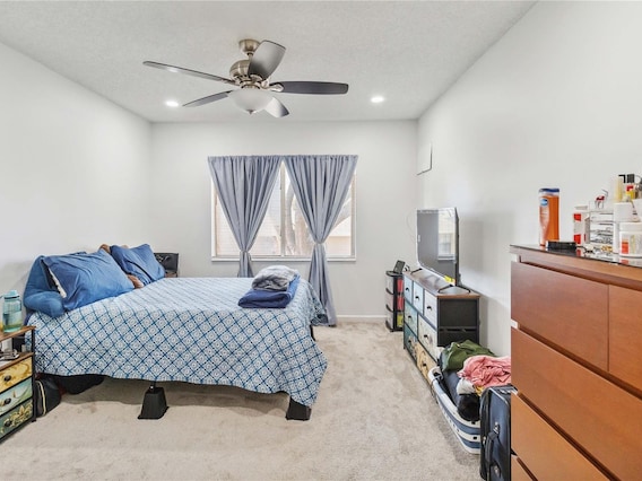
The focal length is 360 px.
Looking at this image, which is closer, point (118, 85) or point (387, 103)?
point (118, 85)

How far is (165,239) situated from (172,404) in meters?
2.73

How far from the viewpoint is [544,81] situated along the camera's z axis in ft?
6.82

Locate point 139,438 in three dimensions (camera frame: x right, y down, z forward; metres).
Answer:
(-1.16, 1.26, 2.24)

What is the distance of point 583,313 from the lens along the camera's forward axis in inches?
42.0

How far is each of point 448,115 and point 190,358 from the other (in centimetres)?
320

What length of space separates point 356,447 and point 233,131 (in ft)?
13.2

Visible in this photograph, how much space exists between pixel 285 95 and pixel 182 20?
1.55m

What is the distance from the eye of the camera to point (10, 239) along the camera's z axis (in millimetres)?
2639

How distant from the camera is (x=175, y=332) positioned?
2.53 m

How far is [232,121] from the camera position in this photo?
15.3 feet

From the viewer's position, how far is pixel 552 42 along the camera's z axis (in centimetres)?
200

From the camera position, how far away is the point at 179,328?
2532mm

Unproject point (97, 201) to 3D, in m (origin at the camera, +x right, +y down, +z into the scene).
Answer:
(-2.35, -0.41, 3.69)

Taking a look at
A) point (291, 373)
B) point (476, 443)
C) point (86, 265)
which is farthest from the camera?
point (86, 265)

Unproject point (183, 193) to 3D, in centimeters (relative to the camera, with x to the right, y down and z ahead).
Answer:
(-189, -64, 483)

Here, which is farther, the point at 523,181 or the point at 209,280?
the point at 209,280

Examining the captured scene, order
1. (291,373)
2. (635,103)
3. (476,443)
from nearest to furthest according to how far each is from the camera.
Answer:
(635,103) < (476,443) < (291,373)

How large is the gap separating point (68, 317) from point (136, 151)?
8.38ft

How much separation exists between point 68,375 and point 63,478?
88 centimetres

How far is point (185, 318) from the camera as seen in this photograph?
2543 millimetres

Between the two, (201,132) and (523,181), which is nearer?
(523,181)

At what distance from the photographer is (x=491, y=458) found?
1758 millimetres
